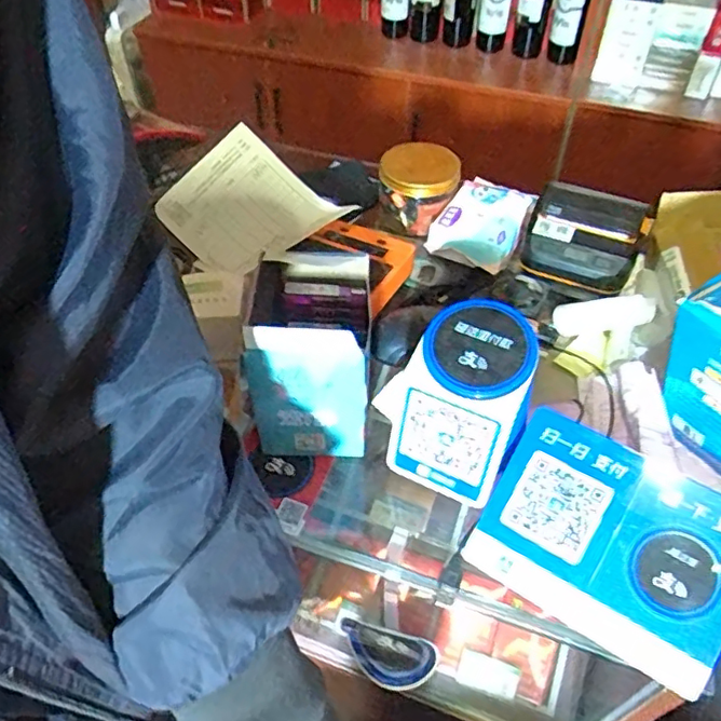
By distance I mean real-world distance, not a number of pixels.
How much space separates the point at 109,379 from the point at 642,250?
0.506 metres

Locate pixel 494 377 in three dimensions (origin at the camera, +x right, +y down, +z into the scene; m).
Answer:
(0.087, 0.011, 0.409)

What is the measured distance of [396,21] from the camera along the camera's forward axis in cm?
155.3

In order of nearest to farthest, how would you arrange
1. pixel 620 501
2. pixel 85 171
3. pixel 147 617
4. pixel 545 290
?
1. pixel 85 171
2. pixel 147 617
3. pixel 620 501
4. pixel 545 290

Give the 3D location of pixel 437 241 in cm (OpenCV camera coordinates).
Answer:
(7.7, -11.9, 62.7)

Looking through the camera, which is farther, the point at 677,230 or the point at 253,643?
the point at 677,230

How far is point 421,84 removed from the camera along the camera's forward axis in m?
1.531

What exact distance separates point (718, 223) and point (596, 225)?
0.118 meters

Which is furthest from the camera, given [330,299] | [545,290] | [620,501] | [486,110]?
[486,110]

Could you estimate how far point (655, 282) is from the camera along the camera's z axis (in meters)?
0.587

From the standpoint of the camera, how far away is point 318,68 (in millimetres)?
1675

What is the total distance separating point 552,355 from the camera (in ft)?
1.849

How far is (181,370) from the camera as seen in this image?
10.91 inches

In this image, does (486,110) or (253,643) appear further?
(486,110)

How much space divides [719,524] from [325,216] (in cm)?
42.7

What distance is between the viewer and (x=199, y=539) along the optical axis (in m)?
0.294

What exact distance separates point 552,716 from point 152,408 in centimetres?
52.0

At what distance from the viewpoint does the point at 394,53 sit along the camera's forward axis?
1.591m

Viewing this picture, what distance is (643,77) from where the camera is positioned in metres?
1.472

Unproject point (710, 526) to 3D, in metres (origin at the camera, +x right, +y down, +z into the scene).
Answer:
(0.219, 0.103, 0.398)

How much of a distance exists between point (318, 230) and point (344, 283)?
153 mm

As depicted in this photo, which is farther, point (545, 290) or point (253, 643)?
point (545, 290)

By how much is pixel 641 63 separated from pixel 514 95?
11.59 inches
